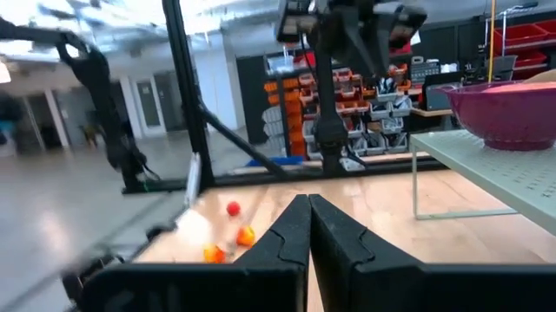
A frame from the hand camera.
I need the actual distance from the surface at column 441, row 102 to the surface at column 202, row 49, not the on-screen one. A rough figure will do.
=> 139 inches or so.
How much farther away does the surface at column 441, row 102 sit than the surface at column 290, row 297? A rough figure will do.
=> 92 inches, approximately.
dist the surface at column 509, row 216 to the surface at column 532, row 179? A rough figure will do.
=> Close to 11 inches.
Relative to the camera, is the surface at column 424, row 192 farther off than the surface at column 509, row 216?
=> yes
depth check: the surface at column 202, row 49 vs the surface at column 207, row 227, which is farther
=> That would be the surface at column 202, row 49.
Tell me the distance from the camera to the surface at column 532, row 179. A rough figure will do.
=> The camera is 10 inches from the surface at column 532, row 179.
